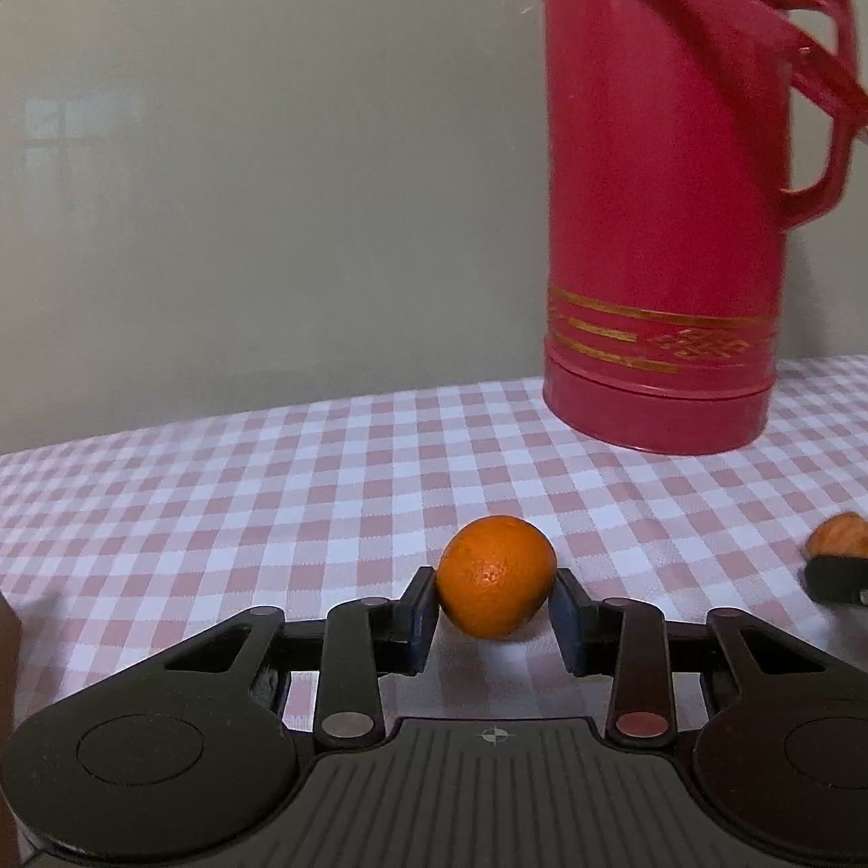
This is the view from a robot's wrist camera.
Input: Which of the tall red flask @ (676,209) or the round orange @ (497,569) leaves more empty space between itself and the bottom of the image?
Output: The tall red flask
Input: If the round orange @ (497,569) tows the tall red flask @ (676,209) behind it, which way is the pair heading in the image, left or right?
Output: Left
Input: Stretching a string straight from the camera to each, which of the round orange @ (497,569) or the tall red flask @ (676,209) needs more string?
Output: The tall red flask
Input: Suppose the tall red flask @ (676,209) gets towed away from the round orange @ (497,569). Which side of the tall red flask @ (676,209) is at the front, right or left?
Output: Right
